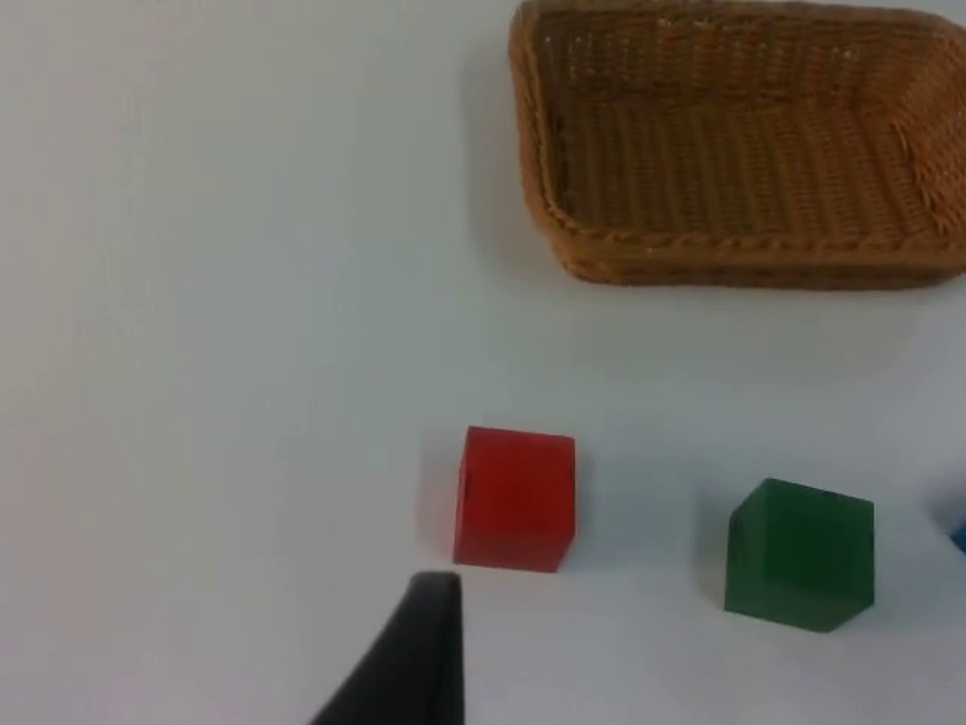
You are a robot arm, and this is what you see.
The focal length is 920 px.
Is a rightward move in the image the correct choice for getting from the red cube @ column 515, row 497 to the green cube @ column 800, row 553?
Yes
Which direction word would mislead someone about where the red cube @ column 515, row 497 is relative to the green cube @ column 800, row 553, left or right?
Right
